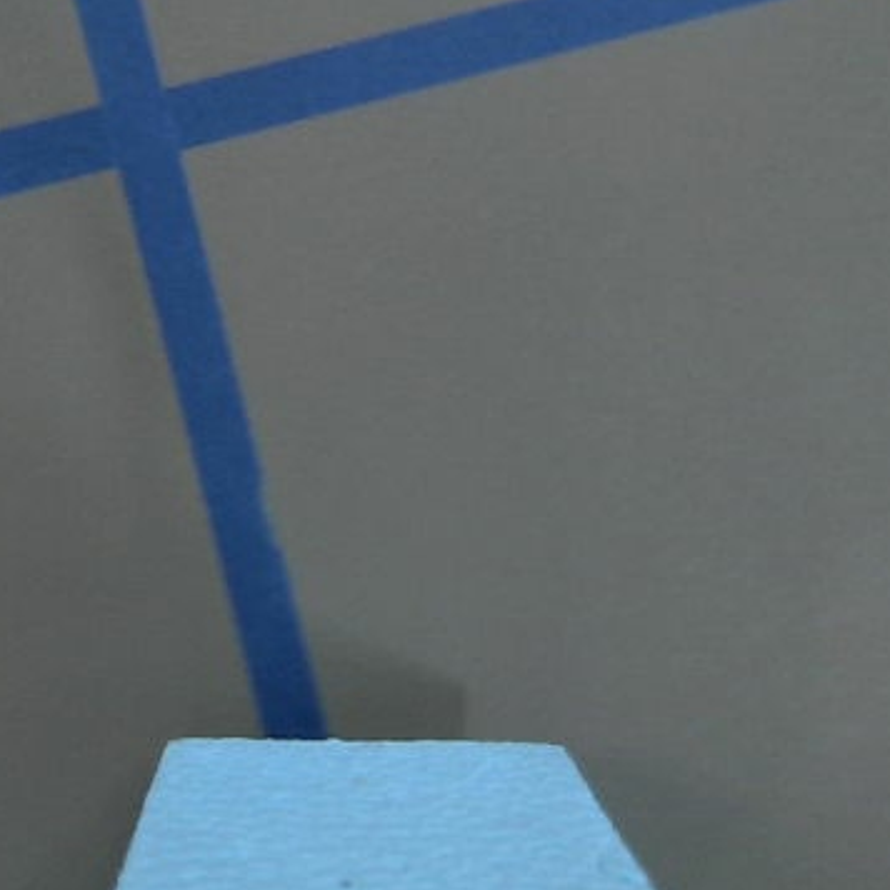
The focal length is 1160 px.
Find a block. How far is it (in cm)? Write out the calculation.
Location: (268, 838)
Edges: (133, 838), (618, 838)
Size in the image = 618 - 133 = 485 px
Actual size ≈ 5.7 cm
Depth = focal length · actual size / size in the image = 1160 · 5.7 / 485 = 13.6 cm
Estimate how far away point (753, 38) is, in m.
0.189
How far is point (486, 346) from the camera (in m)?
0.187
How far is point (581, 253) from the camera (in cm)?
18.8
